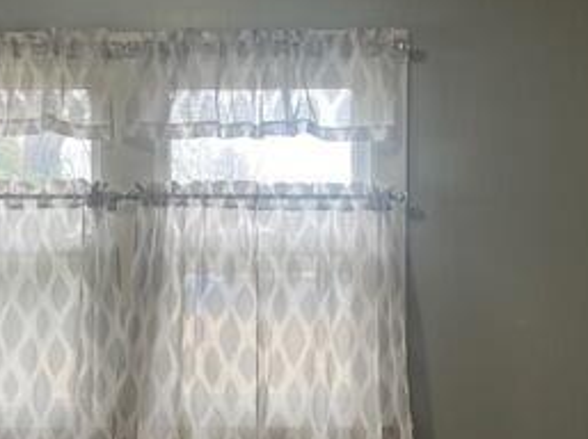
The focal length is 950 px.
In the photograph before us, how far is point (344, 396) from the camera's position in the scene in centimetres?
298

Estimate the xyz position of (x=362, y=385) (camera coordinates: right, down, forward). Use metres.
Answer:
(0.21, 0.52, 2.98)

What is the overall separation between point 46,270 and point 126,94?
2.02ft

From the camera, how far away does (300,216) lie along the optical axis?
3.00 m

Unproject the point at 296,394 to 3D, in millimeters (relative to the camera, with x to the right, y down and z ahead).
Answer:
(5, 551, 2973)

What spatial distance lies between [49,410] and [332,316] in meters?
0.94

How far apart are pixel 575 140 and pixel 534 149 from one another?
0.43 ft

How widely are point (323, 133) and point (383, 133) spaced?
19cm

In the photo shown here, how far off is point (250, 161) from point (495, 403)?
1104 millimetres

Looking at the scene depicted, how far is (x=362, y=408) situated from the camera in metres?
2.97

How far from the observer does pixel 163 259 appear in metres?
2.98

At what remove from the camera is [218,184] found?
118 inches

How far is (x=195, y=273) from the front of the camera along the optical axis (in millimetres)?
2974

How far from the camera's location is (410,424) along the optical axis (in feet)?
9.86

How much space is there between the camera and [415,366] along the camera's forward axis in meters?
3.07

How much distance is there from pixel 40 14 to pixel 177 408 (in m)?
1.34

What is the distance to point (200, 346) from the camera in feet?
9.73

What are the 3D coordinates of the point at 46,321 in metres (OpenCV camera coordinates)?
(-0.78, 0.32, 2.94)
